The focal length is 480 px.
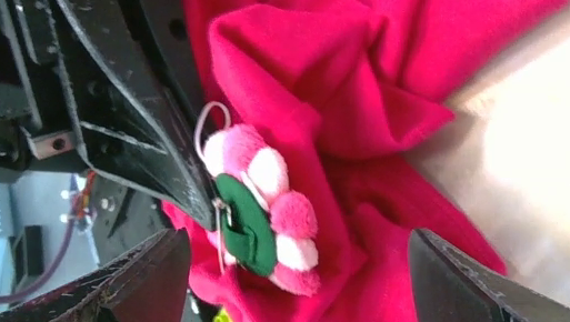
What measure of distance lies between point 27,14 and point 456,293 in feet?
0.595

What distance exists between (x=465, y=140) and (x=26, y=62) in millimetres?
181

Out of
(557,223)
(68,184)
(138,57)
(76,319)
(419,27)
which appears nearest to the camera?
(76,319)

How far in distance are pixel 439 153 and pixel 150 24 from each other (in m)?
0.127

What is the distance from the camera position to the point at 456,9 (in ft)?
0.527

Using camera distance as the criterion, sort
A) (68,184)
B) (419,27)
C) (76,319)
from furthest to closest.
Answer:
(68,184), (419,27), (76,319)

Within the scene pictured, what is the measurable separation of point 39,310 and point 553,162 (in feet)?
0.490

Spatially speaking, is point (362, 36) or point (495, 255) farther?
point (362, 36)

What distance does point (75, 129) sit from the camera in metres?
0.222

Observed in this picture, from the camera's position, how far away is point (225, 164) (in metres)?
0.171

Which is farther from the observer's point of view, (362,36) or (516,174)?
(362,36)

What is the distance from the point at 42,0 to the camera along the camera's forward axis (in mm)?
189

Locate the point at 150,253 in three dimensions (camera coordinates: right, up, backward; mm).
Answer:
(-32, -22, -117)

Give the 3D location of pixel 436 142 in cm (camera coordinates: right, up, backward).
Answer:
(6.0, 0.7, -18.9)

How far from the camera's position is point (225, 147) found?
0.563ft

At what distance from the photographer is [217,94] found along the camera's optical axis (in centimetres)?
20.2

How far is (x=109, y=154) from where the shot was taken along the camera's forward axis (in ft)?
0.739

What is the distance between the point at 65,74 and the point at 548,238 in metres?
0.194

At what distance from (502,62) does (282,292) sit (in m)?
0.115

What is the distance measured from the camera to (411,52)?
0.581 feet

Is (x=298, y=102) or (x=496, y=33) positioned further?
(x=298, y=102)

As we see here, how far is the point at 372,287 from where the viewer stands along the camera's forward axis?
0.602 feet

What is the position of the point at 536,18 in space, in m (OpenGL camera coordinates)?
(0.079, 0.045, -0.148)
